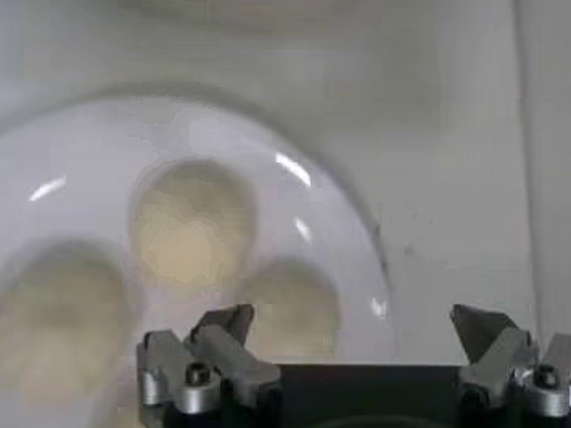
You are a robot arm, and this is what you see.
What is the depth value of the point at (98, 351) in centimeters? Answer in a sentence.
It's 34.7 centimeters away.
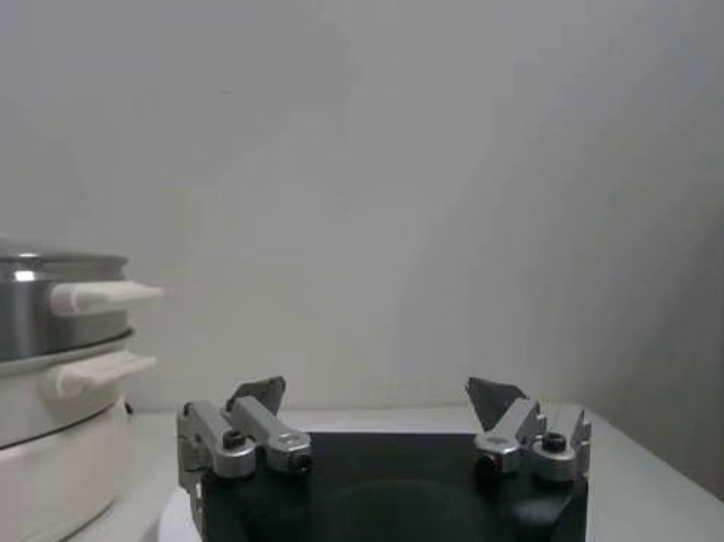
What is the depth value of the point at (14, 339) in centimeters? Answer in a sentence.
It's 32.6 centimeters away.
